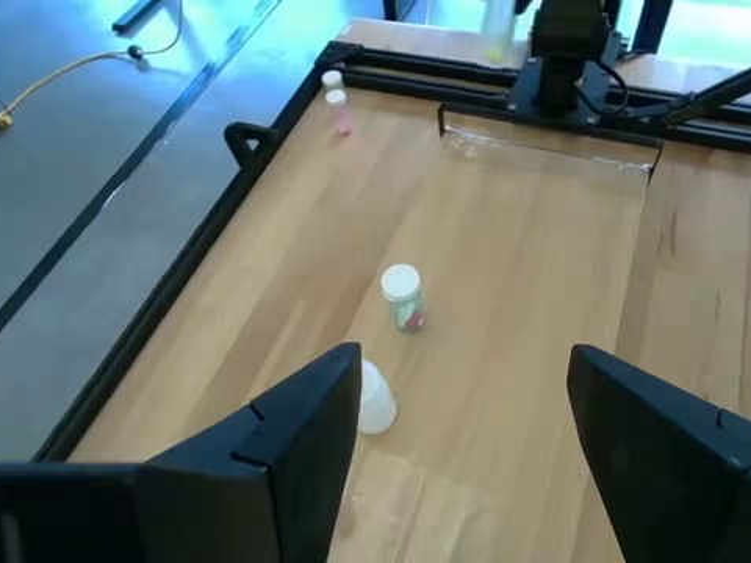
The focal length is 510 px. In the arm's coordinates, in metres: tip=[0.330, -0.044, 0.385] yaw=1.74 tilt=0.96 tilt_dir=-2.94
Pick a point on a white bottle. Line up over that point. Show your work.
White bottle: at (377, 407)
Where the gripper would land: (457, 547)
Error right in the picture ≈ -0.049 m
Error up in the picture ≈ 0.075 m
Picture right, in the arm's axes = (cos(yaw), sin(yaw)) = (cos(1.74), sin(1.74)) = (-0.168, 0.986)
Picture up, in the arm's axes = (-sin(yaw), cos(yaw)) = (-0.986, -0.168)
Move = error right × picture right + error up × picture up = -0.049 × (-0.168, 0.986) + 0.075 × (-0.986, -0.168) = (-0.066, -0.061) m
New position = tip + move = (0.330, -0.044) + (-0.066, -0.061) = (0.264, -0.105) m
Length of the move = √((-0.066)² + (-0.061)²) = 0.090 m
Lined up to begin with (within 0.02 m)? 0.090 ≥ 0.02, so no
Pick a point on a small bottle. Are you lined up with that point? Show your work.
Small bottle: at (399, 280)
Where the gripper would land: (457, 547)
Error right in the picture ≈ -0.035 m
Error up in the picture ≈ 0.154 m
Picture right, in the arm's axes = (cos(yaw), sin(yaw)) = (cos(1.74), sin(1.74)) = (-0.168, 0.986)
Picture up, in the arm's axes = (-sin(yaw), cos(yaw)) = (-0.986, -0.168)
Move = error right × picture right + error up × picture up = -0.035 × (-0.168, 0.986) + 0.154 × (-0.986, -0.168) = (-0.146, -0.060) m
New position = tip + move = (0.330, -0.044) + (-0.146, -0.060) = (0.184, -0.104) m
Length of the move = √((-0.146)² + (-0.060)²) = 0.158 m
Lined up (within 0.02 m)? 0.158 ≥ 0.02, so no
